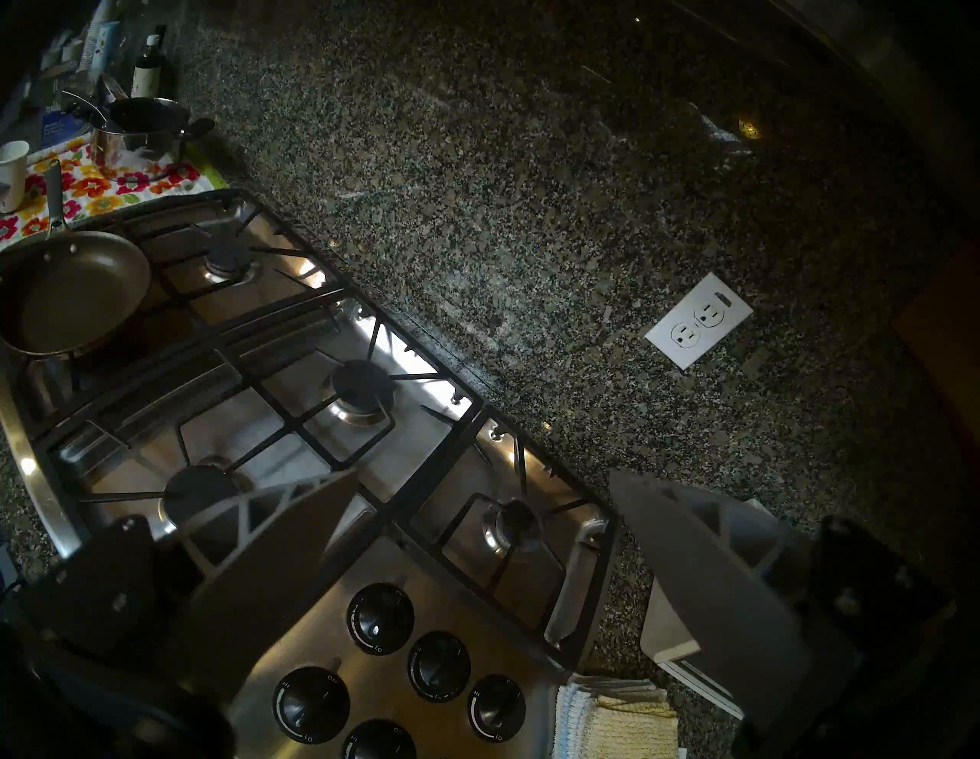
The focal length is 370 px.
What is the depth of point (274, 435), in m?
0.40
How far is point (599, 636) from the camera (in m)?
0.45
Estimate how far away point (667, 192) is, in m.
0.39
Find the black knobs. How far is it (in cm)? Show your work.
Position in the image: (381, 616)
Edges: (365, 586), (397, 651)
Size in the image = √((397 − 365)² + (651 − 586)²) = 72 px
Actual size ≈ 7.0 cm
Depth = focal length × actual size ÷ size in the image = 370 × 7.0 ÷ 72 = 36.0 cm
